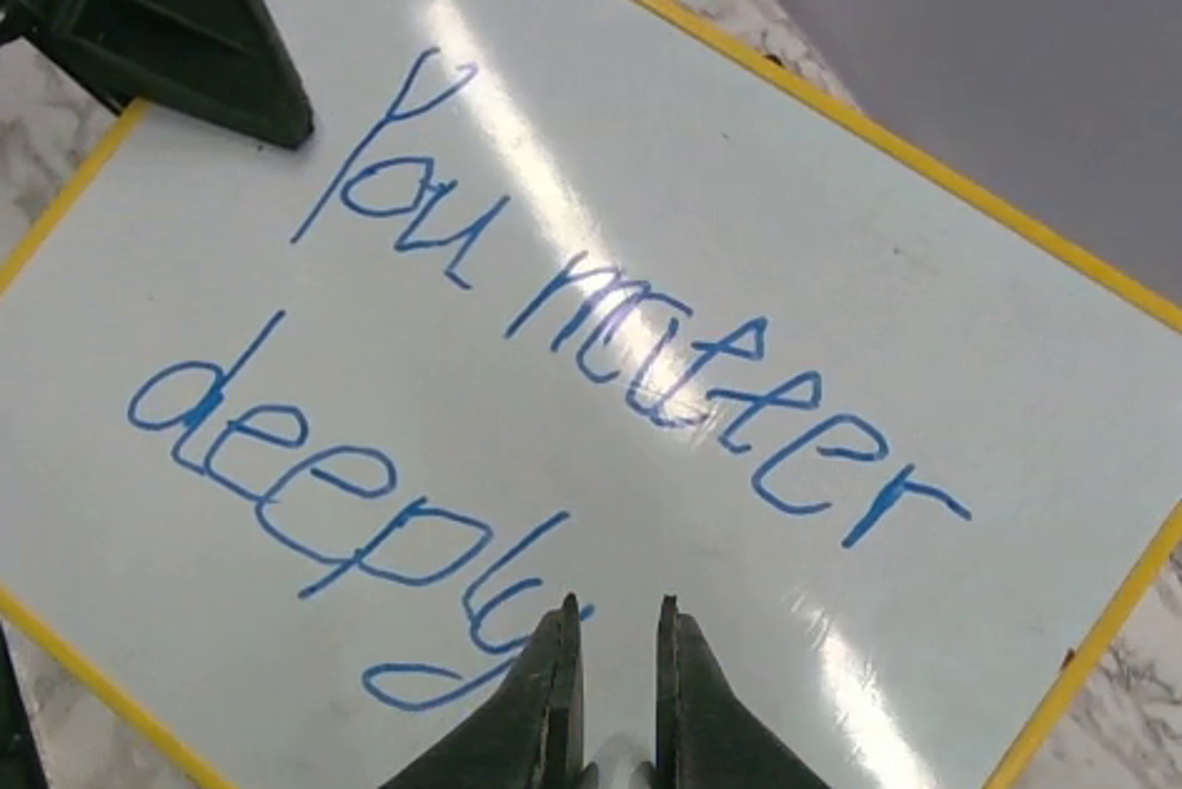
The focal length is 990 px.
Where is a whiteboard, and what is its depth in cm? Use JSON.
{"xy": [592, 311], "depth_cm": 29.8}
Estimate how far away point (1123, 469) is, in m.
0.27
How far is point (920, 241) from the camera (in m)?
0.29
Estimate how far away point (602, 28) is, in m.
0.31
